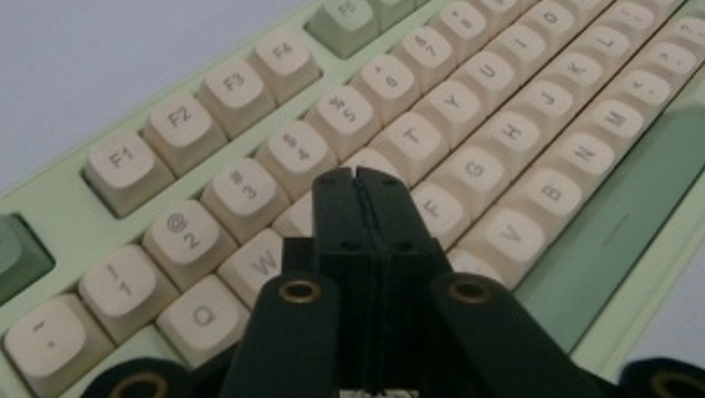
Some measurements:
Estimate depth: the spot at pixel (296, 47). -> about 6 inches
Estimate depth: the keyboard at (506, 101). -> about 7 inches
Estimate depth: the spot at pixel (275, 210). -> about 5 inches
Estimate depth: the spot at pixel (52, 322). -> about 4 inches
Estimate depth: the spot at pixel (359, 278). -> about 3 inches
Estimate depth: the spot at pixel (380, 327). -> about 3 inches
